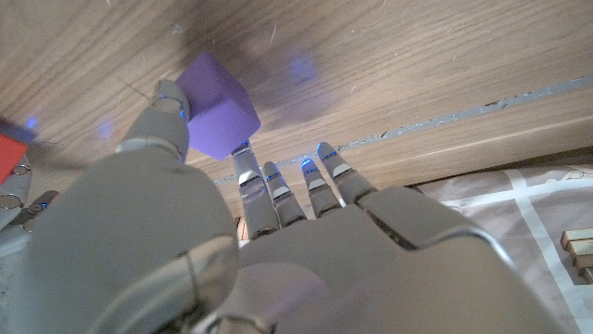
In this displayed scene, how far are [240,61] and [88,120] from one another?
0.564 feet

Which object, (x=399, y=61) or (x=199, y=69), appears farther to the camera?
(x=399, y=61)

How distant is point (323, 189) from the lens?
0.144 m

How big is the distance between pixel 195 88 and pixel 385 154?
11.11 inches

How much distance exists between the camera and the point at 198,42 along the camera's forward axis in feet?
0.471

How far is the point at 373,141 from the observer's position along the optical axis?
281mm

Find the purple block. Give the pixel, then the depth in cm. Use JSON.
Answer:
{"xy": [220, 105], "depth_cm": 11.4}

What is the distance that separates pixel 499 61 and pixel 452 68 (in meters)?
0.038

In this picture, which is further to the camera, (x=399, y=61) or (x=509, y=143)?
(x=509, y=143)

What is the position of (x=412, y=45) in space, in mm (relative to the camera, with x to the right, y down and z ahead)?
(92, -88, 157)

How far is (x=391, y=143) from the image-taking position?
289 mm

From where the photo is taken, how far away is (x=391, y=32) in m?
0.146

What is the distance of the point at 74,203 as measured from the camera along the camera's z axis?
0.039 metres

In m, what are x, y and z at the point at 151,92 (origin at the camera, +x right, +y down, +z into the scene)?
(-0.122, -0.064, 0.181)

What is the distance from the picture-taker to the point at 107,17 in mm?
126

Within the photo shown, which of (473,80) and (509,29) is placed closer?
(509,29)

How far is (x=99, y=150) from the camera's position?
25.8 cm

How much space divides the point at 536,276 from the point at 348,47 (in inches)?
18.11
